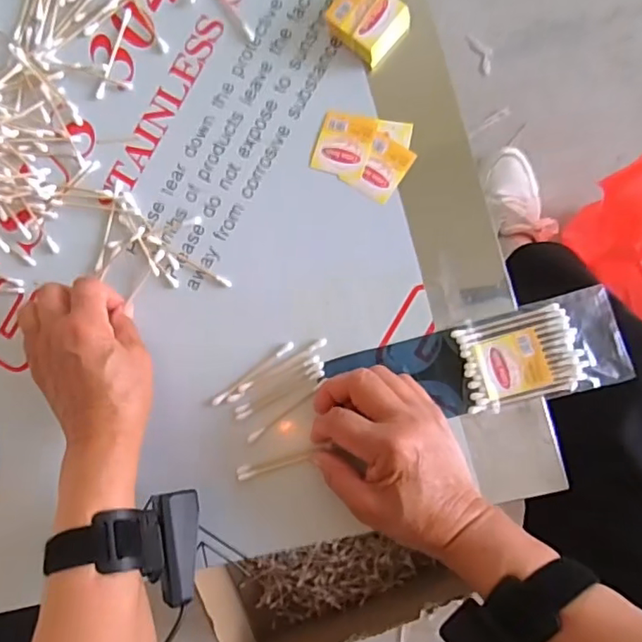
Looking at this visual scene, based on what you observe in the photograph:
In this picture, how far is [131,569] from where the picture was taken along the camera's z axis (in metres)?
0.313

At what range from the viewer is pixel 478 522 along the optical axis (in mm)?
346

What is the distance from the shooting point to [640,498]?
37.6 cm

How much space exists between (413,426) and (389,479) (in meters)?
0.036

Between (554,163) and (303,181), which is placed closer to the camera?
(303,181)

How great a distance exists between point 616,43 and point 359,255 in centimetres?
72.8

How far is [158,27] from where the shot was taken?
442 millimetres

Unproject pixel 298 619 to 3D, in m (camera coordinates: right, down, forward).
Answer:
(-0.033, 0.433, 0.792)

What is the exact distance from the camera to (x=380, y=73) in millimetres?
432

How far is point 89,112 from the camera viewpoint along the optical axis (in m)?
0.437

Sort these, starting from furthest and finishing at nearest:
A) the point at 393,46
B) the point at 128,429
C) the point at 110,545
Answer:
the point at 393,46
the point at 128,429
the point at 110,545

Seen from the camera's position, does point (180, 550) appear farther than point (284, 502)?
No

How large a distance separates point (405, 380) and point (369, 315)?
0.055 m

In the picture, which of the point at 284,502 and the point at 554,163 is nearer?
the point at 284,502

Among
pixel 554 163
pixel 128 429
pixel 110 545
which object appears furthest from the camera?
pixel 554 163

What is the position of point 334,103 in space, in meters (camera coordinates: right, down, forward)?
(0.009, -0.160, 0.430)

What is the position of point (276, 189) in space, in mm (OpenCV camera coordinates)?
(-35, -97, 426)

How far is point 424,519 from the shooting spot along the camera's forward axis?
343mm

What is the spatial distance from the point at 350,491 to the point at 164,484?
14.2cm

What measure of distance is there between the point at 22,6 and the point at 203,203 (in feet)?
0.726

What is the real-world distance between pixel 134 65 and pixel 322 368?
278 millimetres

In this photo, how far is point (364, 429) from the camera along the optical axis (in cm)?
34.7

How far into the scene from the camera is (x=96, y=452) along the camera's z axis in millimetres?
331
